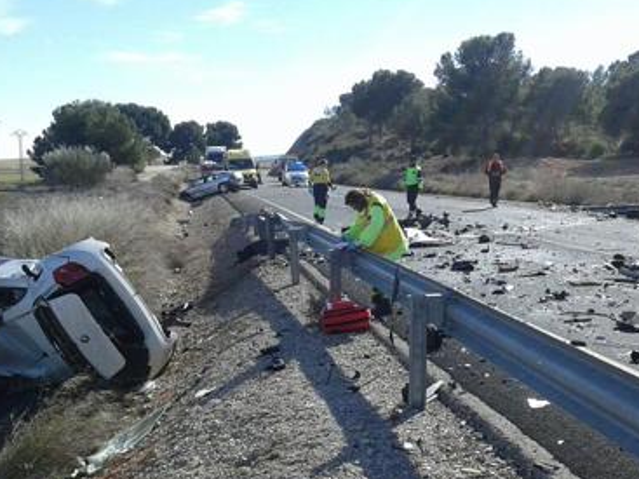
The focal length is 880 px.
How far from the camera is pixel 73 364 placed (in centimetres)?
801

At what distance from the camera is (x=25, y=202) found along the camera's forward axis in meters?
26.4

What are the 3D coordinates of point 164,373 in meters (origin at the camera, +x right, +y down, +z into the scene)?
(-1.60, 1.40, 9.34)

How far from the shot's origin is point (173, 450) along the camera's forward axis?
19.8 feet

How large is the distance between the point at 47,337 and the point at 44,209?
12.5 metres

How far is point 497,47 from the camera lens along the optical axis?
65412 mm

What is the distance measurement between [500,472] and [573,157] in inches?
2426

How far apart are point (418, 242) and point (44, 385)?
356 inches

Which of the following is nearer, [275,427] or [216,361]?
[275,427]

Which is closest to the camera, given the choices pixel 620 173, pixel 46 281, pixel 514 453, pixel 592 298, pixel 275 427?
pixel 514 453

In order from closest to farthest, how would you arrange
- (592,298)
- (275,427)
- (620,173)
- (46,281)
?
1. (275,427)
2. (46,281)
3. (592,298)
4. (620,173)

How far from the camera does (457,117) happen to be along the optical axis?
65.8m

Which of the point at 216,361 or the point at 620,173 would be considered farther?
the point at 620,173

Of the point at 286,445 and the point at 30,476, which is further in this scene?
the point at 30,476

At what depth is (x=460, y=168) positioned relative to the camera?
61777 mm

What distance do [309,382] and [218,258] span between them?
1063 cm

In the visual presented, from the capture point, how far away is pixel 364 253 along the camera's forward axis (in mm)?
7842

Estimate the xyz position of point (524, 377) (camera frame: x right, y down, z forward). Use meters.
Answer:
(1.01, 0.68, 4.24)

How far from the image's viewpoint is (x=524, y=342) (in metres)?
4.23

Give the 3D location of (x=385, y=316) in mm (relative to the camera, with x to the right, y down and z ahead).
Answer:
(682, 788, 8992)

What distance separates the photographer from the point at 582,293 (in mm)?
10420

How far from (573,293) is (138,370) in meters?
5.25

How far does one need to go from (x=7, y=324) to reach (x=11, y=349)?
34 centimetres
